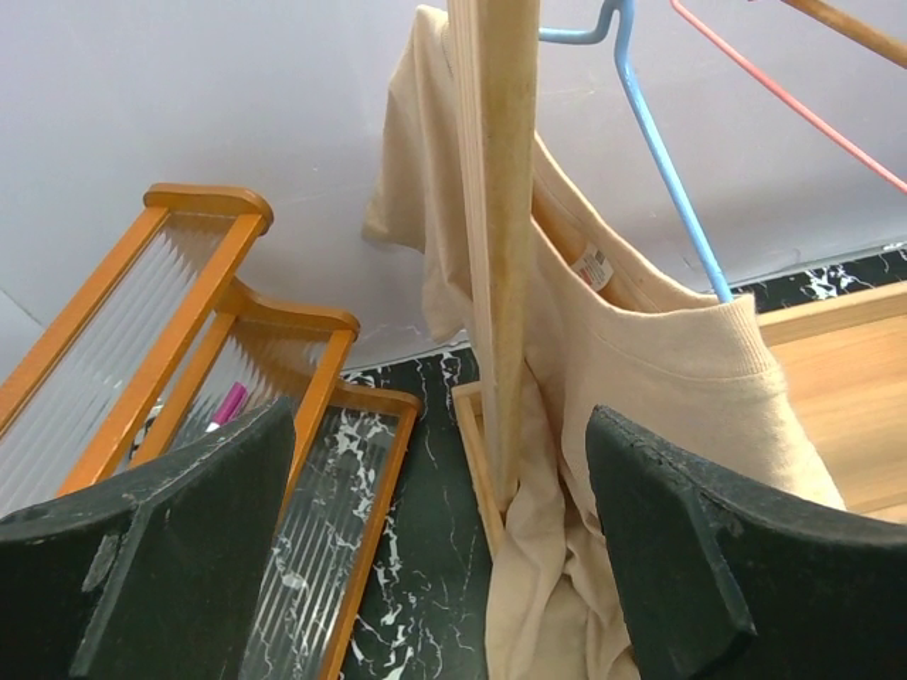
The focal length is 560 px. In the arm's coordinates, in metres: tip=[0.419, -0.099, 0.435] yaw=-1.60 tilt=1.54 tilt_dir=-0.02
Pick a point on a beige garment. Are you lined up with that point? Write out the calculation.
Beige garment: pixel (682, 361)
Going straight down, the gripper lands at: (481, 656)
Error right in the image: about 0.080 m
Error up in the image: about 0.033 m
Image right, in the arm's axes = (cos(yaw), sin(yaw)) = (cos(-1.60), sin(-1.60)) = (-0.029, -1.000)
Image up, in the arm's axes = (-sin(yaw), cos(yaw)) = (1.000, -0.029)
Move = error right * image right + error up * image up = 0.080 * (-0.029, -1.000) + 0.033 * (1.000, -0.029) = (0.031, -0.081) m
Target = tip + move = (0.419, -0.099) + (0.031, -0.081) = (0.450, -0.180) m
Distance to move = sqrt(0.031^2 + (-0.081)^2) = 0.087 m
Lined up (within 0.02 m)? 0.087 >= 0.02, so no
